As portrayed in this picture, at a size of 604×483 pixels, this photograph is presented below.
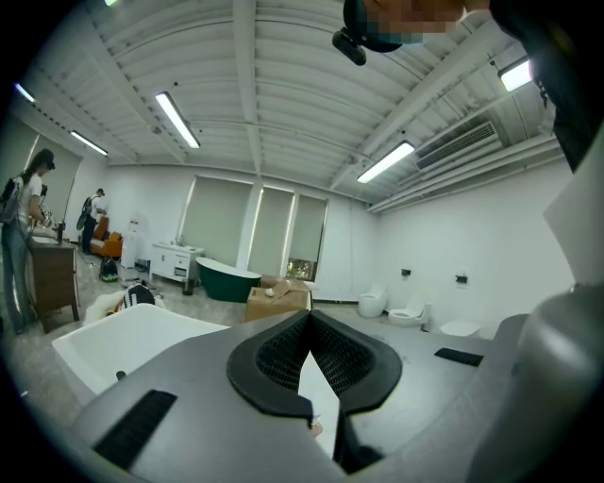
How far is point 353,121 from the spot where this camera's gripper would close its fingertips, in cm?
213.0

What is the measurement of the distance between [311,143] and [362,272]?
296.0cm

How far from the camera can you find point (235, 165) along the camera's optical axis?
2.644 m

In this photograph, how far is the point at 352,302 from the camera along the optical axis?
3.199 metres

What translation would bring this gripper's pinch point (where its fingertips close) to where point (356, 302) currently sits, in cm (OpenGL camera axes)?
(127.1, -146.6, -310.4)

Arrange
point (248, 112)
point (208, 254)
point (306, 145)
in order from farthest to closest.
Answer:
point (208, 254)
point (306, 145)
point (248, 112)

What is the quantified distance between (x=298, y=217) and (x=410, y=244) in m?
2.427

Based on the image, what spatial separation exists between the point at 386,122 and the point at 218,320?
3.204 meters

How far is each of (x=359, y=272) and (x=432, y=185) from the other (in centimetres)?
238.0

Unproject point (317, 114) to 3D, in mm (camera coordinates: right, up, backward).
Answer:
(169, 1576, -1431)

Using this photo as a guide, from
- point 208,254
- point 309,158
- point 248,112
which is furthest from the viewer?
point 208,254

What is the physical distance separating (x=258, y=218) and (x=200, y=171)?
6.219 feet

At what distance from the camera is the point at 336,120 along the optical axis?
146.7 centimetres

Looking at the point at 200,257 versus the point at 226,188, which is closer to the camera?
the point at 200,257

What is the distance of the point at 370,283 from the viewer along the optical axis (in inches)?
130.41

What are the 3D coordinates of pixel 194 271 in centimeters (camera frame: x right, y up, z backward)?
(-211.5, -59.7, -233.7)

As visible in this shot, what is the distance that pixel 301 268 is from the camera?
10.406 feet

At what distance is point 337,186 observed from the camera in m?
3.038

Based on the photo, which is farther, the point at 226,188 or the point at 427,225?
the point at 226,188

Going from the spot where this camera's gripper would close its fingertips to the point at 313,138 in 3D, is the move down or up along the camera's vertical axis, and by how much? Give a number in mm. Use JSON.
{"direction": "up", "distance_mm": 1396}

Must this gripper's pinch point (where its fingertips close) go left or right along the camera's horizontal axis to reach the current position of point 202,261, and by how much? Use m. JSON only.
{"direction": "left", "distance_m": 1.791}

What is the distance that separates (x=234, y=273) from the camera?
227.7 centimetres

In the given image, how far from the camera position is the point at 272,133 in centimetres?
185.0

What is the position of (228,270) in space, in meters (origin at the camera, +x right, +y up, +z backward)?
(-1.330, -0.528, -2.324)

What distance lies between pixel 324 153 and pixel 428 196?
2.070 meters

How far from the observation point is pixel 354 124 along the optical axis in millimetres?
1468
